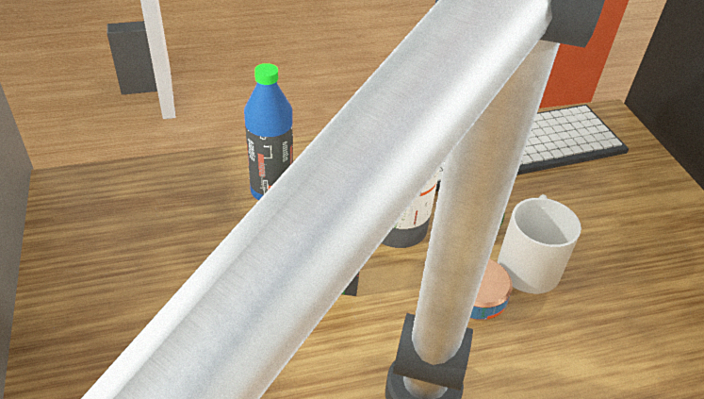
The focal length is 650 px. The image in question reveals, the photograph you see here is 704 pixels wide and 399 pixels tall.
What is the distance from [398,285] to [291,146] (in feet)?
0.81

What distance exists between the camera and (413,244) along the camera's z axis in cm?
92.3

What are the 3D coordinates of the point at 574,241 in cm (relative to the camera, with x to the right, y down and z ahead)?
(27.9, 5.2, 81.7)

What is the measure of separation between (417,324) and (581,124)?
2.115 feet

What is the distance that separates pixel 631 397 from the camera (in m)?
0.77

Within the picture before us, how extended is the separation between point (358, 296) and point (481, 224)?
40.7 cm

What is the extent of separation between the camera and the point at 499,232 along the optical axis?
95.3 cm

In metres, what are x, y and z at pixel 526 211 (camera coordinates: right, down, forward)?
(0.236, 0.017, 0.882)

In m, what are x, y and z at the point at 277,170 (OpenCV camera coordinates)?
(-0.106, -0.041, 0.930)

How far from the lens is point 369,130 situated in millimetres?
268

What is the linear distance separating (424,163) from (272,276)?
0.270 ft

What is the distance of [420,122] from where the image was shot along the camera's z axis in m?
0.27

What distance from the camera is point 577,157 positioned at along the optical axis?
1.07 m

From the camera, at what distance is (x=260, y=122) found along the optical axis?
2.856ft

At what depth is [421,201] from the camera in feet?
2.84

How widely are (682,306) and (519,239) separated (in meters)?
0.25

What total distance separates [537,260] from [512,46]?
0.57 metres

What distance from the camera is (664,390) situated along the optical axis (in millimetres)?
776
